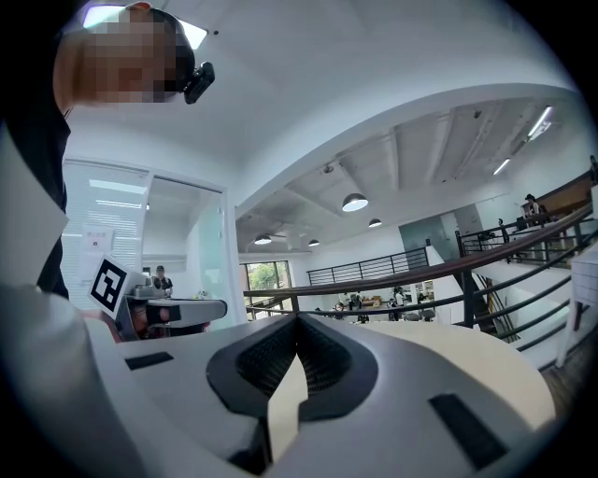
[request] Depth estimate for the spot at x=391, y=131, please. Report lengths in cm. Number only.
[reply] 238.3
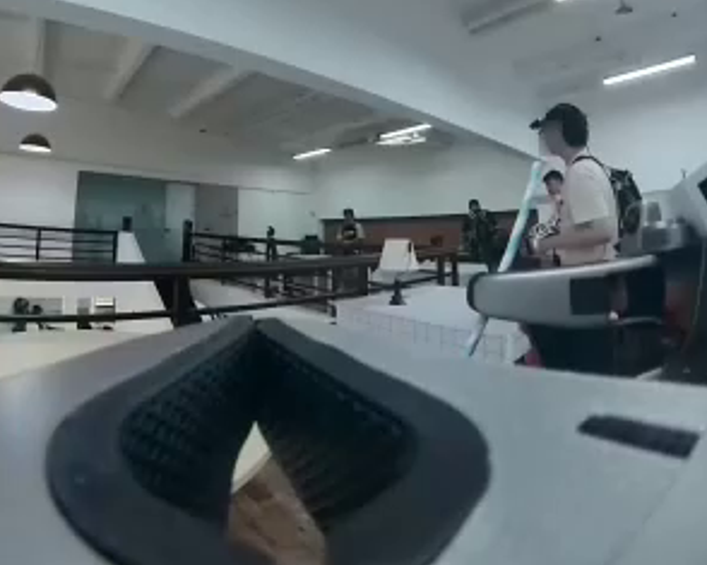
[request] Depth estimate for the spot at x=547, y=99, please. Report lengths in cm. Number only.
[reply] 606.5
